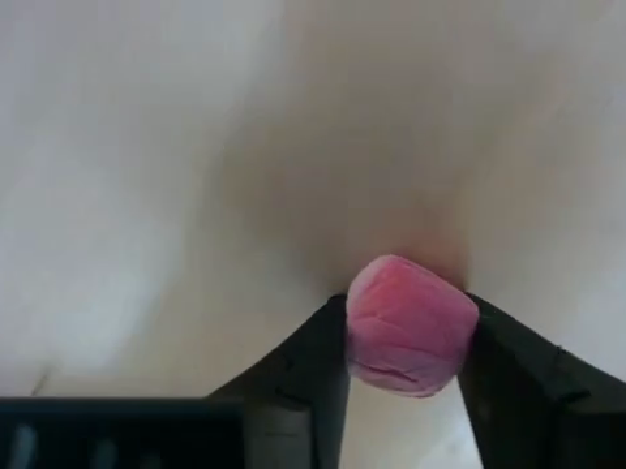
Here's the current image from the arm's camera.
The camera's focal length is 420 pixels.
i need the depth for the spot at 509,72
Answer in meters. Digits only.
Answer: 0.08
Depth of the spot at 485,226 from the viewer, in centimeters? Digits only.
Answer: 10
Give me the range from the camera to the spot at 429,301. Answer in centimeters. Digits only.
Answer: 8
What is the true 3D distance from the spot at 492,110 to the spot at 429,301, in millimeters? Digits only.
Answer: 41
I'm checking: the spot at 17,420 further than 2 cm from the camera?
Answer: yes
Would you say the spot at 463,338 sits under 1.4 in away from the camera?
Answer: no
